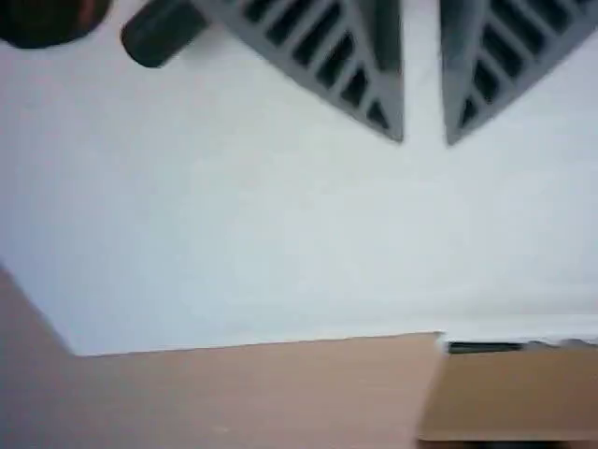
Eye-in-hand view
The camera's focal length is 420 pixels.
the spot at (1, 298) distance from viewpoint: 22.8 cm
